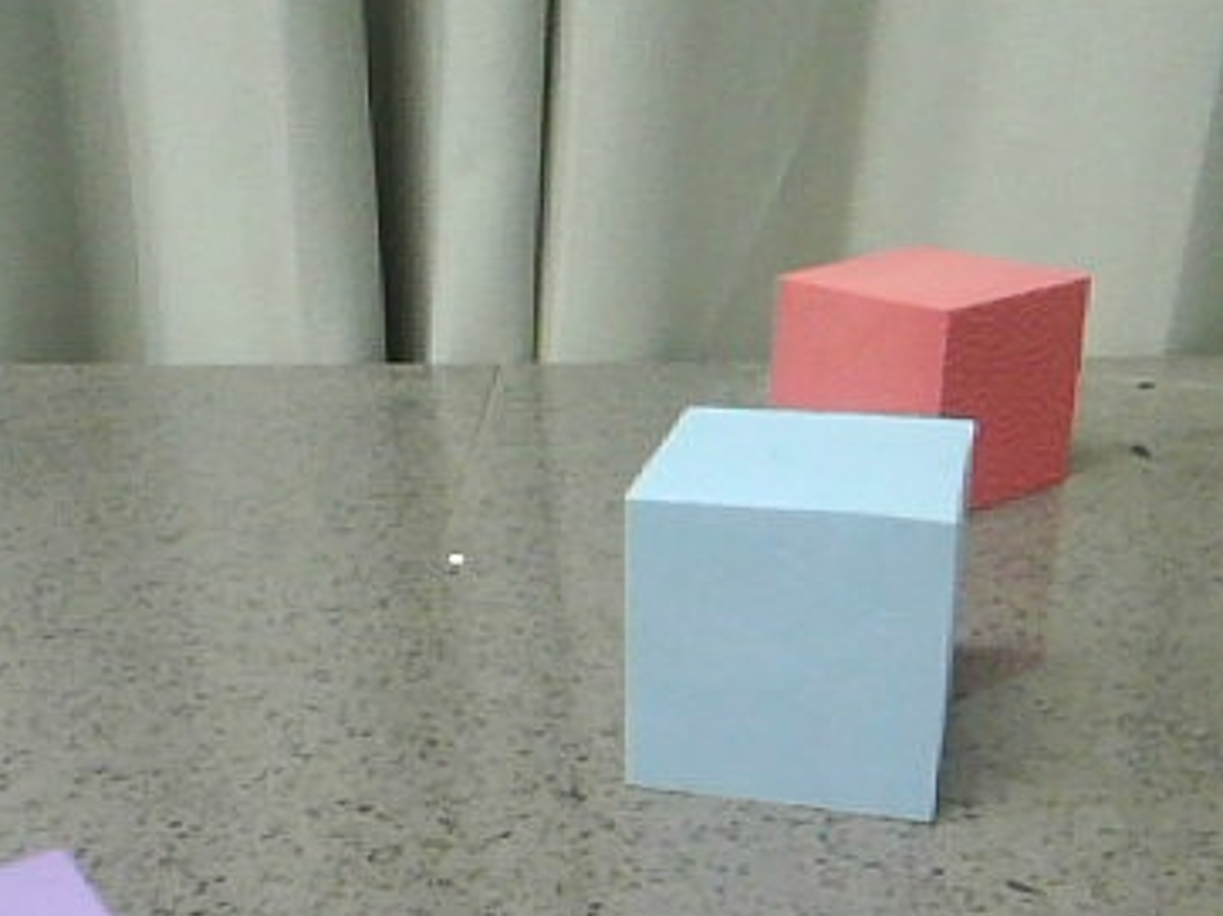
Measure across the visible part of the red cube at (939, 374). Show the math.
Physical size ≈ 8.7 cm
Edges: (773, 348), (1079, 397)
Apparent size = √((1079 − 773)² + (397 − 348)²) = 310 px
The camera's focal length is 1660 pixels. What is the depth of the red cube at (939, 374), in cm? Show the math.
Distance from the camera = focal length × physical size / apparent size = 1660 × 8.7 / 310 = 46.6 cm
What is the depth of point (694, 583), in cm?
31.0
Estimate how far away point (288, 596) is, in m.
0.425
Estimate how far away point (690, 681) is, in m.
0.318
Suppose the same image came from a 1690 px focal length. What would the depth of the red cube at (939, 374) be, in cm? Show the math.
Distance from the camera = focal length × physical size / apparent size = 1690 × 8.7 / 310 = 47.4 cm
